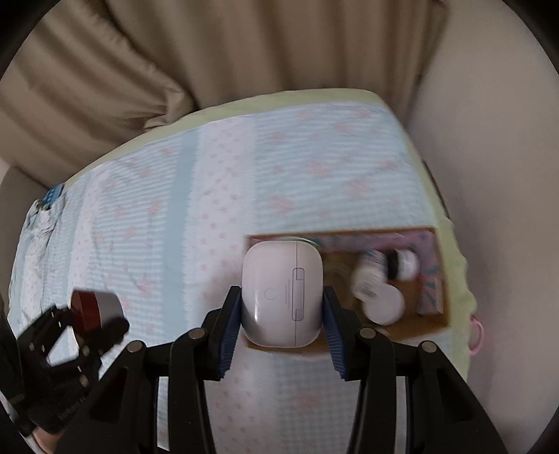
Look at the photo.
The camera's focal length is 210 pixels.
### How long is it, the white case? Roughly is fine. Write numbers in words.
Sixty-one millimetres.

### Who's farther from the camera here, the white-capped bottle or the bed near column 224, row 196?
The bed.

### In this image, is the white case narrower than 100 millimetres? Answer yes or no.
Yes.

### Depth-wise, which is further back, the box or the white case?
The box.

